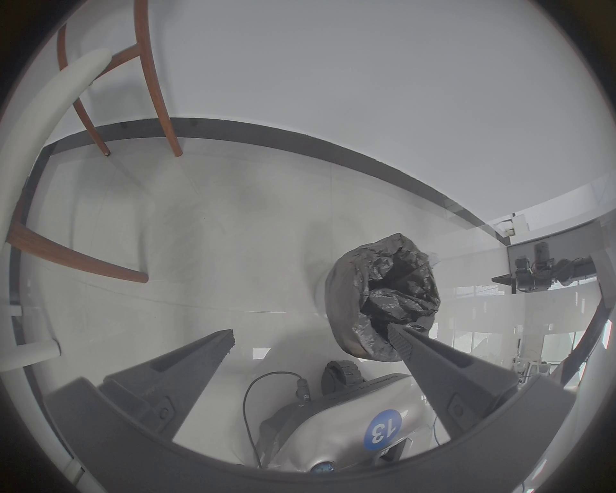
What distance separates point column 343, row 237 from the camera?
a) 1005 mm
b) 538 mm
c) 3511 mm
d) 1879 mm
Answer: b
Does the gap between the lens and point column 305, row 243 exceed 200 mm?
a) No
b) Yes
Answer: b
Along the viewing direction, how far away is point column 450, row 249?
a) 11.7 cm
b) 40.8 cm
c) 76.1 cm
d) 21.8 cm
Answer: c
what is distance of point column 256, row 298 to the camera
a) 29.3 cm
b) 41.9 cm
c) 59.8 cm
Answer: b
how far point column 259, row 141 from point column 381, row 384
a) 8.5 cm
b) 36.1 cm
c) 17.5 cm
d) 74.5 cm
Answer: d
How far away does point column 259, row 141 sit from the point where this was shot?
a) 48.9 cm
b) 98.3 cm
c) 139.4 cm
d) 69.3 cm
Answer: a
